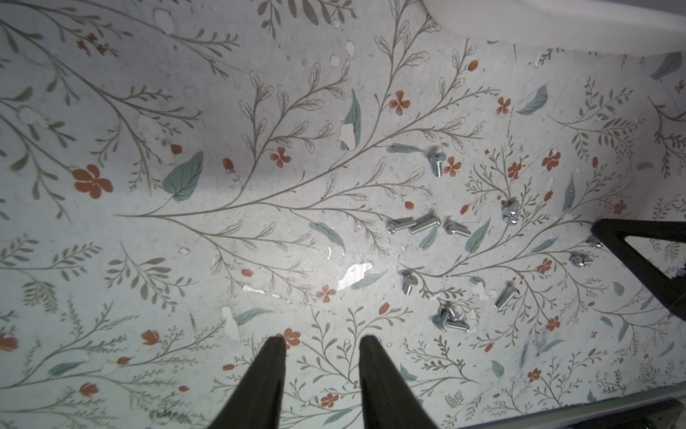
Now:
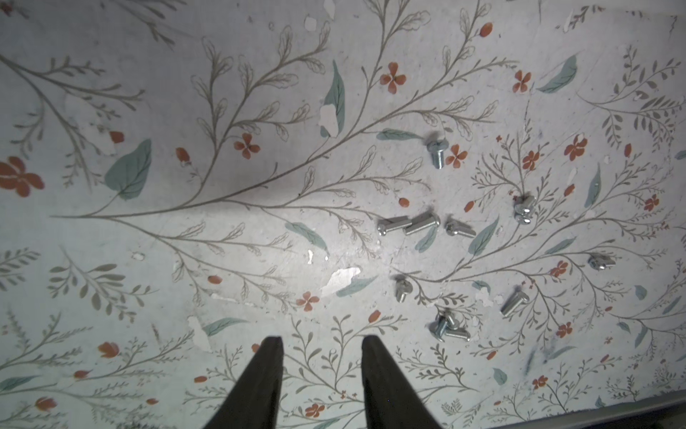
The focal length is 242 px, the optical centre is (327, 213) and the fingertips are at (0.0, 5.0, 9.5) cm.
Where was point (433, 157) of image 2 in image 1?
[433, 167]
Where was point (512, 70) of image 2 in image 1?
[495, 97]
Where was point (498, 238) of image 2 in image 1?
[490, 237]
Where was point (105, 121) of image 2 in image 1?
[168, 136]
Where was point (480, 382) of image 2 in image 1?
[480, 374]
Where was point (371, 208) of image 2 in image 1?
[381, 210]
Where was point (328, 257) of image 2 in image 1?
[345, 253]
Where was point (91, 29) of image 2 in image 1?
[165, 65]
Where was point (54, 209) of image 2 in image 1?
[118, 209]
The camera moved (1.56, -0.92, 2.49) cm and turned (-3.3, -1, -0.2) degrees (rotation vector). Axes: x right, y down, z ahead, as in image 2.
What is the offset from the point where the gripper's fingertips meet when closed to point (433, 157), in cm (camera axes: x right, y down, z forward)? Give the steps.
Same point in image 1: (433, 167)
Lens distortion: small
Without the rotation = (433, 167) rotated by (3.3, 1, 0.2) degrees = (440, 152)
Disparity in x = 440 - 433 = 7 px, too small to triangulate
Estimated depth: about 14.5 cm
Right of the camera: about 6.4 cm
Down from the camera: about -3.2 cm
From the fingertips = (right, down, depth) - fingertips = (6.4, -3.2, 14.5) - (0.0, 5.0, 9.5) = (6.4, -8.2, 5.0) cm
Would closing now pinch that exact spot? no
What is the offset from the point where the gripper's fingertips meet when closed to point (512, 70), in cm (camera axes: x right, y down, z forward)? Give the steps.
Same point in image 1: (495, 97)
Lens distortion: small
Without the rotation = (495, 97) rotated by (3.3, 1, 0.2) degrees = (507, 78)
Disparity in y = 78 - 70 = 8 px, too small to triangulate
Estimated depth: about 14.0 cm
Right of the camera: about 10.9 cm
Down from the camera: about -7.8 cm
From the fingertips = (right, down, depth) - fingertips = (10.9, -7.8, 14.0) - (0.0, 5.0, 9.5) = (10.9, -12.8, 4.5) cm
Would closing now pinch that exact spot? no
